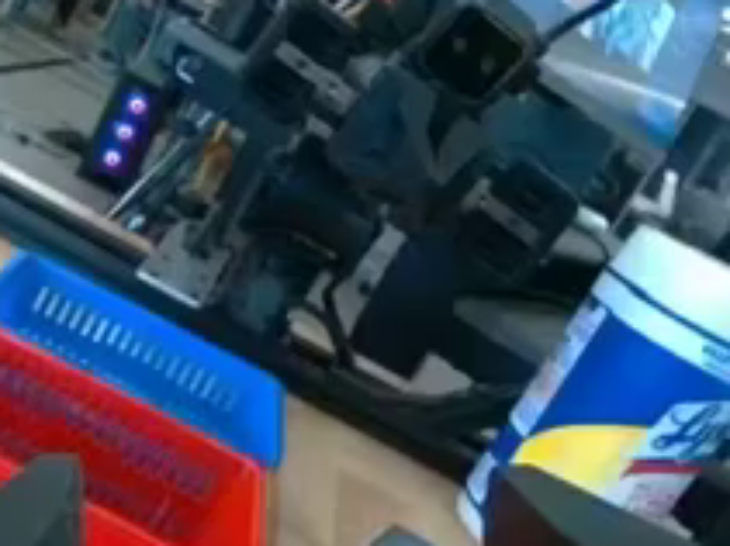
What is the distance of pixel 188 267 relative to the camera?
75.8 cm

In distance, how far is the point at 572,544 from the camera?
0.090 m

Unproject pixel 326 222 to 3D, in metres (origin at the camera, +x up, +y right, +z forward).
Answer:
(0.031, -0.026, 0.698)

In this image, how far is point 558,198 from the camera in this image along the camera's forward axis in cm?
61.5

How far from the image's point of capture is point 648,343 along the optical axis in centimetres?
58.1

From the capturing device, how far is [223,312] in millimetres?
739

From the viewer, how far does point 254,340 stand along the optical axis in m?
0.733

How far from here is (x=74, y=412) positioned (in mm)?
450

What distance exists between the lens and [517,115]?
1.997 feet

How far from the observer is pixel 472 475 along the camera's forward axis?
67.6 cm
